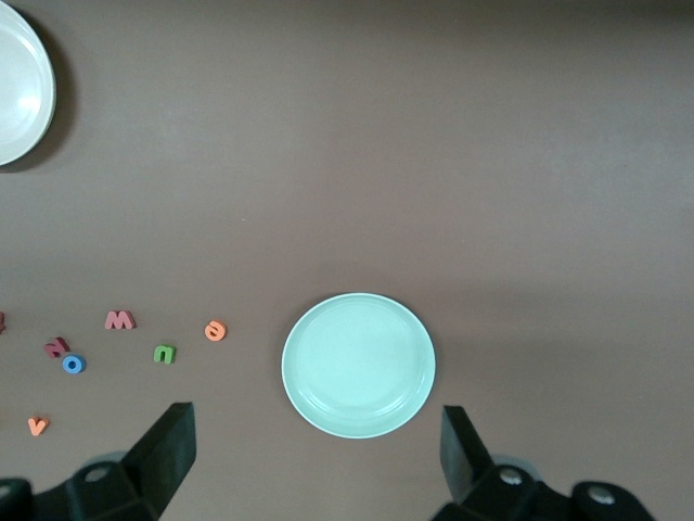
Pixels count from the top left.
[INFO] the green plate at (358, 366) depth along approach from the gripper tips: 39 cm.
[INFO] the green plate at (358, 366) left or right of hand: Right.
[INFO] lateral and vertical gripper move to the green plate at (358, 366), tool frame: 3 cm right, 13 cm down.
